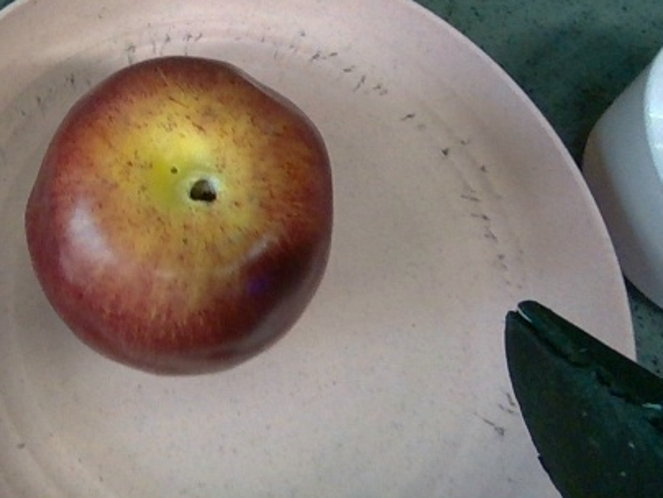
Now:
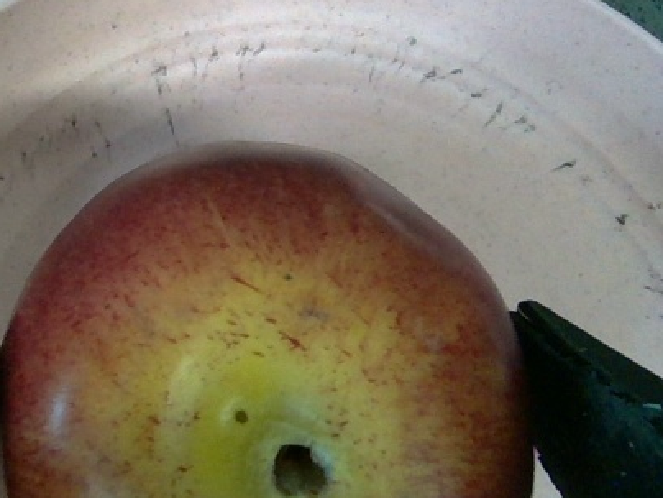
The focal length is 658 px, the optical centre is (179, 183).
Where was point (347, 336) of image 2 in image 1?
[225, 125]
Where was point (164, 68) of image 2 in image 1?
[134, 47]
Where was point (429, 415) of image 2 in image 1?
[265, 160]
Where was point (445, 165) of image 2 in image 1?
[326, 115]
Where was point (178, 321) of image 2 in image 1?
[141, 118]
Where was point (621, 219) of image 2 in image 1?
[445, 151]
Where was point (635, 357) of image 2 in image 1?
[455, 238]
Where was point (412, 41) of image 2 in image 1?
[303, 33]
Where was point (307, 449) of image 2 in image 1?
[206, 180]
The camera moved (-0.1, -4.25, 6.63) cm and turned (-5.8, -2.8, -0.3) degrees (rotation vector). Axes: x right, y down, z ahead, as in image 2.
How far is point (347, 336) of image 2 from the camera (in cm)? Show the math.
Match in image 1: (225, 125)
Lens distortion: small
Corrected for the turn = (225, 125) rotated by (5.8, 2.8, 0.3) degrees = (259, 57)
Parallax in y = 57 - 336 = -279 px
Pixels from centre = 57 - 183 = -126 px
Depth = (focal length × move down - pixels from centre × move ahead) / parallax = (658 × (-4.25) - (-126) × 6.63) / (-279) = (-2796.5 - (-835.38)) / (-279) = -1961.12 / (-279) = 7.0 cm
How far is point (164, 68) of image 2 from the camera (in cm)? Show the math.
Match in image 1: (134, 47)
Lens distortion: small
Corrected for the turn = (134, 47) rotated by (5.8, 2.8, 0.3) degrees = (166, -24)
Parallax in y = -24 - 68 = -92 px
Pixels from centre = -24 - 183 = -207 px
Depth = (focal length × move down - pixels from centre × move ahead) / parallax = (658 × (-4.25) - (-207) × 6.63) / (-92) = (-2796.5 - (-1372.41)) / (-92) = -1424.09 / (-92) = 15.5 cm
